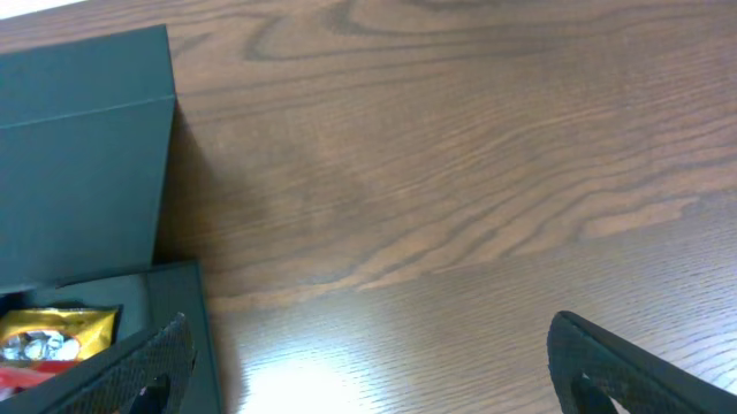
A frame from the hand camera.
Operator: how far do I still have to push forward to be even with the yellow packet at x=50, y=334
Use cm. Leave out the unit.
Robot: 18.9
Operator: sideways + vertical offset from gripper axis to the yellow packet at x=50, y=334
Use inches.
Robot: left: 11.6, down: 7.1
